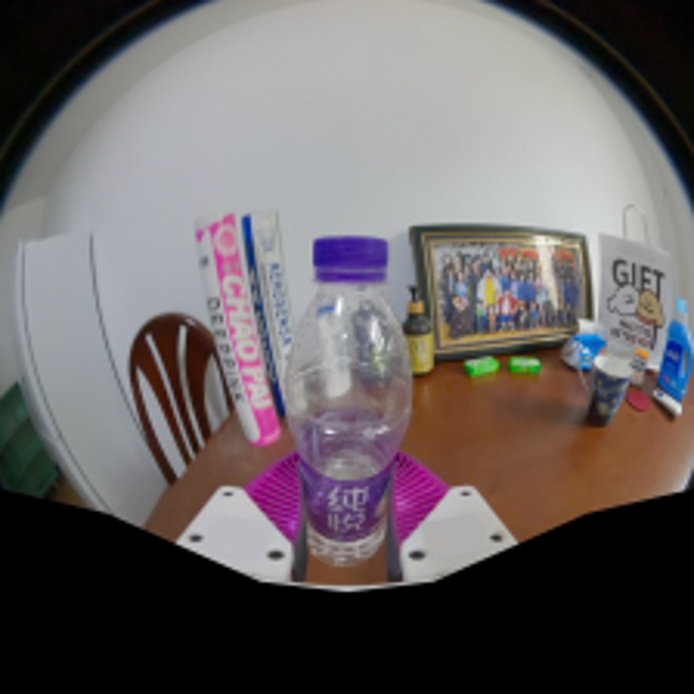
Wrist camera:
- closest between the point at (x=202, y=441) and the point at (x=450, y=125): point at (x=450, y=125)
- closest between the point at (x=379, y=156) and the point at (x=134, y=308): point at (x=379, y=156)
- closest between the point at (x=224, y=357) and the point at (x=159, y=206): point at (x=224, y=357)
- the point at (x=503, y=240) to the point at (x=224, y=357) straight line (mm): 706
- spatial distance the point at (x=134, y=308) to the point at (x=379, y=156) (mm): 936
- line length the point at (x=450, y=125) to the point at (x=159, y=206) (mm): 928
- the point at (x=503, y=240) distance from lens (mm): 596
